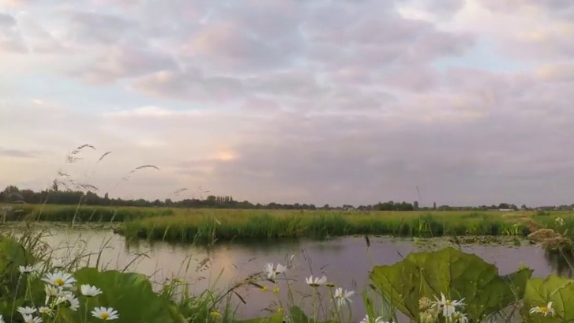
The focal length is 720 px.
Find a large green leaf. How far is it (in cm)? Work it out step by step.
Pixel: (448, 282)
Edge pixels: (369, 276), (523, 286)
Size in the image = √((523 − 369)² + (286 − 276)²) = 154 px
Real size ≈ 20.9 cm
Depth = focal length × real size / size in the image = 720 × 20.9 / 154 = 97.7 cm
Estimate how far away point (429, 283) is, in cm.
97.5
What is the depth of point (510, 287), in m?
0.986
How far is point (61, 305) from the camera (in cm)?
89.2
